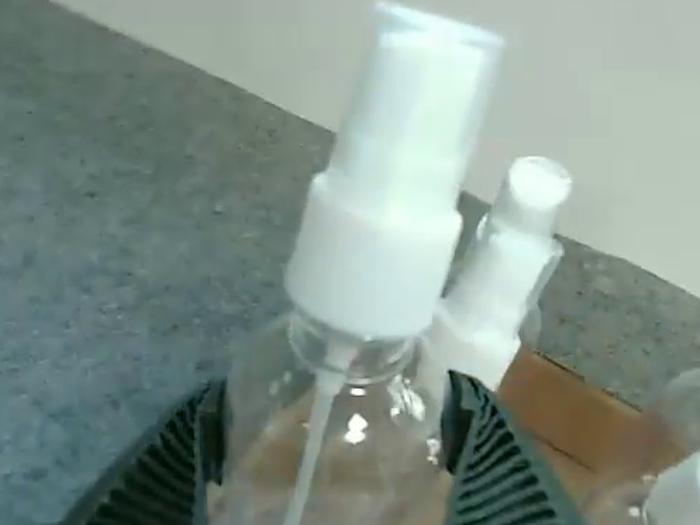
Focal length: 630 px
Relative to the camera, is the spot at 50,455 nearer than the spot at 128,158? Yes or no? yes
Give me the depth of the spot at 644,113. Answer in a sentence. The depth is 32.8 cm.
Estimate how far from the lens the spot at 103,397 is. Tell me briefly. Close to 26.2 cm.
Between the spot at 557,304 and the spot at 403,82, which is further from where the shot was taken? Answer in a sentence. The spot at 557,304 is the farther one.
what is distance of the spot at 690,363 to the camera
Tell me briefly. Maybe 31.9 cm.
Give an estimate of the distance between the spot at 128,158 and the spot at 557,304. Tell me briefly. Estimated: 26.2 cm.
